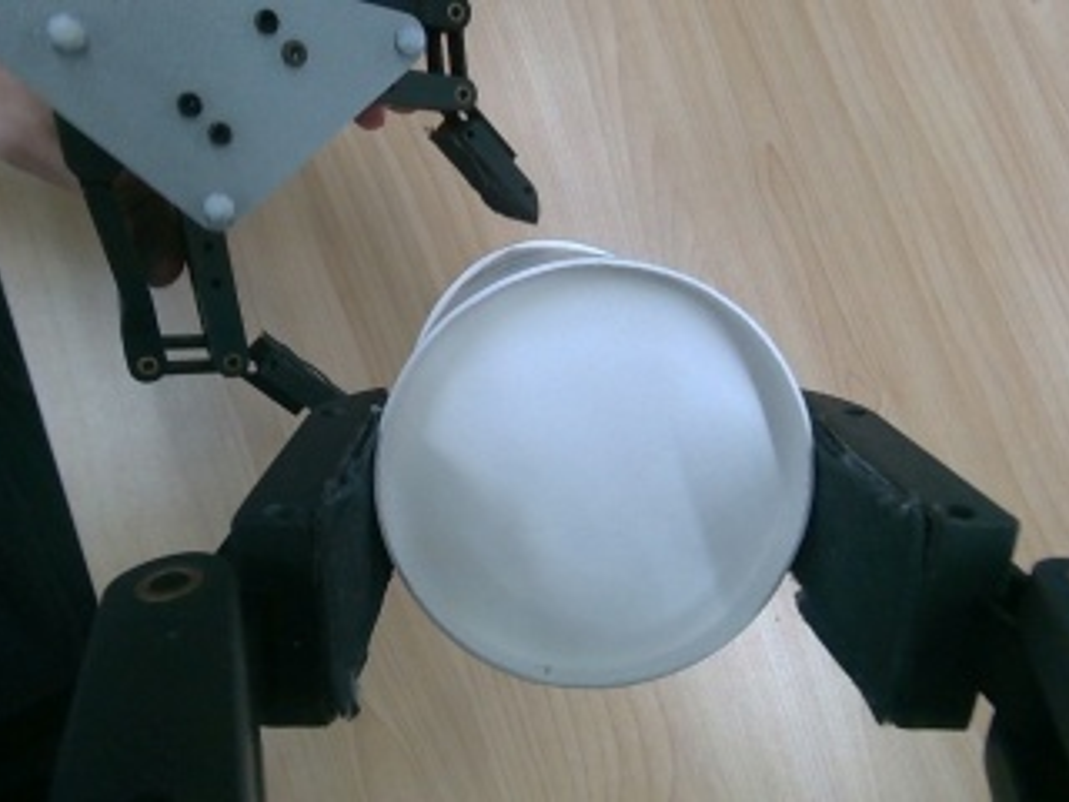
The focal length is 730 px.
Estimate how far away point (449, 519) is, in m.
0.089
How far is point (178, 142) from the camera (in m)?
0.133
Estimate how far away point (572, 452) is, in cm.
8.9
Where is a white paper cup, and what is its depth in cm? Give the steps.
Position in the image: (592, 469)
Endpoints: (379, 472), (810, 472)
Size in pixels = 810 - 379 = 431 px
Actual size: about 5.3 cm
Distance from the camera = focal length * actual size / size in pixels = 730 * 5.3 / 431 = 9.0 cm
